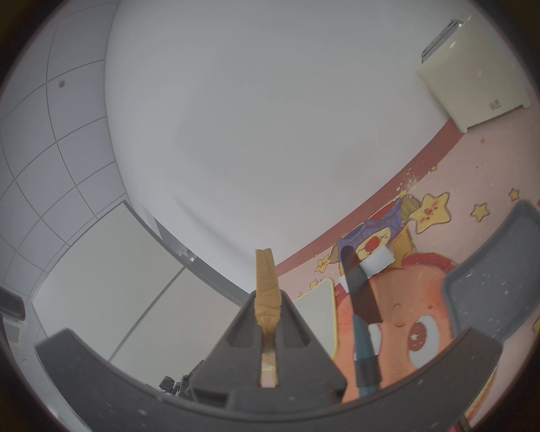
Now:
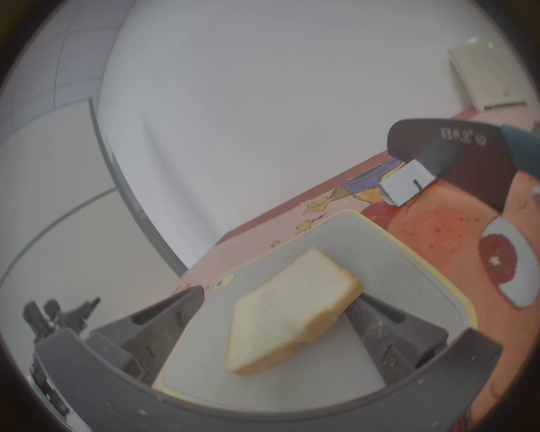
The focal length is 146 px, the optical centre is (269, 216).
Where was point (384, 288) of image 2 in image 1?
[323, 336]
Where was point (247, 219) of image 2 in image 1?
[284, 257]
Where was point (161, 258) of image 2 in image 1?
[232, 302]
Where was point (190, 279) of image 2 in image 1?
hidden
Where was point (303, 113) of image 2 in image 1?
[297, 186]
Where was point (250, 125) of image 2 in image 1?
[262, 200]
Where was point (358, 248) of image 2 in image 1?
[324, 314]
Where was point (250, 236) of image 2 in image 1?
[287, 281]
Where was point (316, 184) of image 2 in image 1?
[325, 230]
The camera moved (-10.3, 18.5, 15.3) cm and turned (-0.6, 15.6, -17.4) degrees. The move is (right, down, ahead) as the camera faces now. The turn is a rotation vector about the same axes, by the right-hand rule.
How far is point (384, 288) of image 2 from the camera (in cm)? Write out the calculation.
Same point in image 1: (323, 336)
Lens distortion: too large to triangulate
Estimated depth ≈ 7.2 cm
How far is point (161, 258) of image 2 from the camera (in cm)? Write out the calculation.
Same point in image 1: (232, 302)
Lens distortion: too large to triangulate
Estimated depth ≈ 43.2 cm
